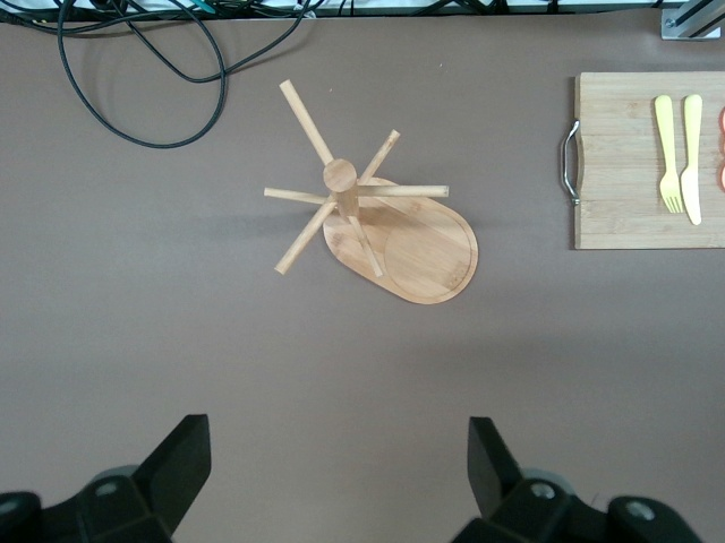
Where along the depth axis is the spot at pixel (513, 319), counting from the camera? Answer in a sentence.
The distance between the lens and the spot at pixel (513, 319) is 61.5 centimeters.
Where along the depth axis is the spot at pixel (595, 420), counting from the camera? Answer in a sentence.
The distance between the lens and the spot at pixel (595, 420) is 62.1 centimeters.
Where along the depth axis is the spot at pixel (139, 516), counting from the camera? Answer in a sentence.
The distance between the lens and the spot at pixel (139, 516) is 8.9 centimeters.
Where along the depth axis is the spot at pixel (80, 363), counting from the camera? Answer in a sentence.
The distance between the lens and the spot at pixel (80, 363) is 61.1 centimeters.
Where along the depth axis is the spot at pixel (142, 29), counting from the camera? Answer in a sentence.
The distance between the lens and the spot at pixel (142, 29) is 59.7 centimeters.
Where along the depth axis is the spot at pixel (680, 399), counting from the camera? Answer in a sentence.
The distance between the lens and the spot at pixel (680, 399) is 62.1 centimeters.
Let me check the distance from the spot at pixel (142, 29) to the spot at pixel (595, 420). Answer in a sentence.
Taking depth into account, the spot at pixel (142, 29) and the spot at pixel (595, 420) are 83.6 centimeters apart.
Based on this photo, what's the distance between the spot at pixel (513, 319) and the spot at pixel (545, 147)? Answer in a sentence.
The straight-line distance between the spot at pixel (513, 319) and the spot at pixel (545, 147) is 24.4 centimeters.
